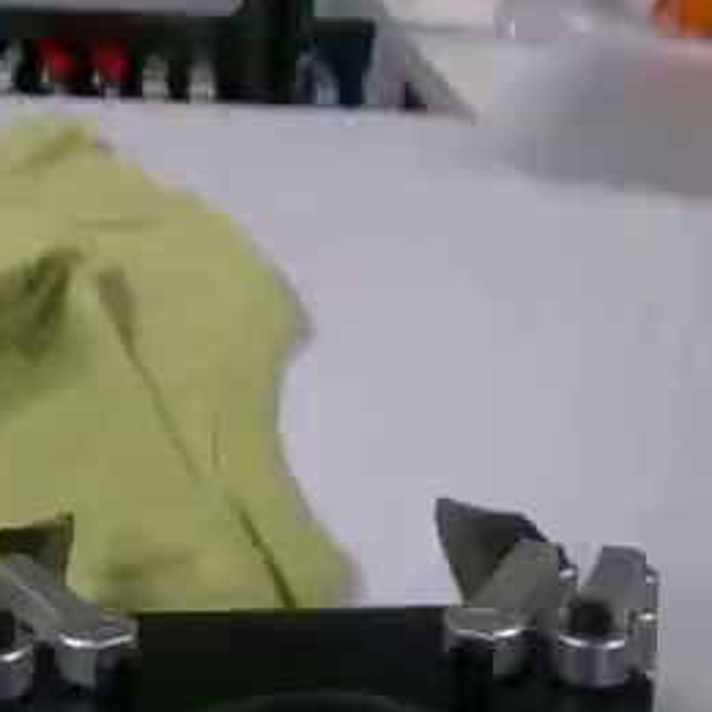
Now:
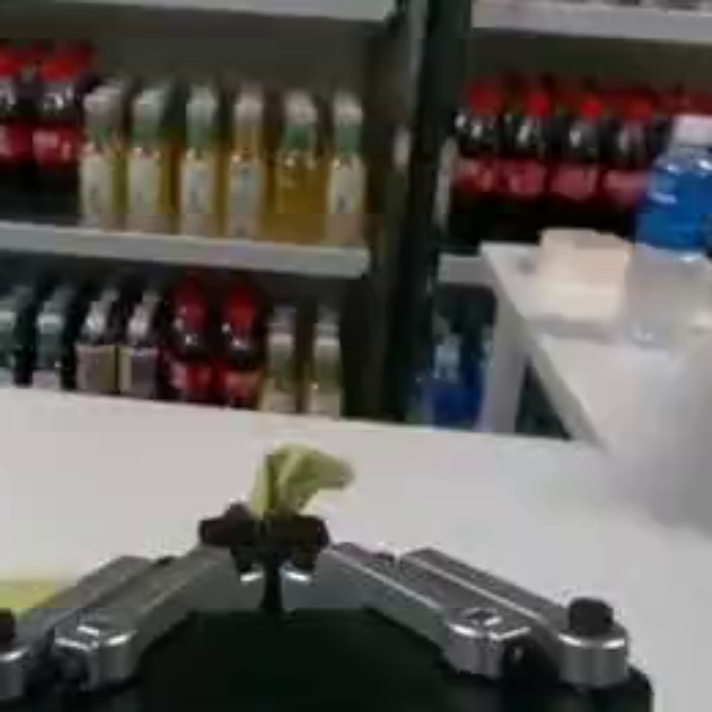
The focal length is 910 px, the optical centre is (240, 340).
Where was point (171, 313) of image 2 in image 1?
[36, 66]
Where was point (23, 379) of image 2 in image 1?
out of view
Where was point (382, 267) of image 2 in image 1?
[254, 10]
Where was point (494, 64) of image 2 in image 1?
out of view
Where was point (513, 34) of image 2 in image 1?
out of view
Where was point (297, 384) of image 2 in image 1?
hidden
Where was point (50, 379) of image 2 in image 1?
out of view
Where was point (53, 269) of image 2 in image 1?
out of view
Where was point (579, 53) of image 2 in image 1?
out of view
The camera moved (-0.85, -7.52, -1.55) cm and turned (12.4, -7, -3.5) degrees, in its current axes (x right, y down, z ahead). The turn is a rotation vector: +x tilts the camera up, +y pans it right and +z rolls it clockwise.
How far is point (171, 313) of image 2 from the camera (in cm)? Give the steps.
Same point in image 1: (36, 66)
Lens distortion: small
Corrected for the turn = (36, 66) rotated by (-12.4, 7, 3.5) degrees = (167, 266)
Shift in y = 266 − 313 = -47 px
Pixels from centre = 266 − 340 = -74 px
Depth = (focal length × move down − pixels from centre × move ahead) ÷ shift = (910 × (-7.52) − (-74) × (-1.55)) ÷ (-47) = (-6843.2 − 114.7) ÷ (-47) = -6957.9 ÷ (-47) = 148.0 cm
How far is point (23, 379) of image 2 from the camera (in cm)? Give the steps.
Same point in image 1: out of view, so can't triangulate
Estimated depth ≈ 142.9 cm
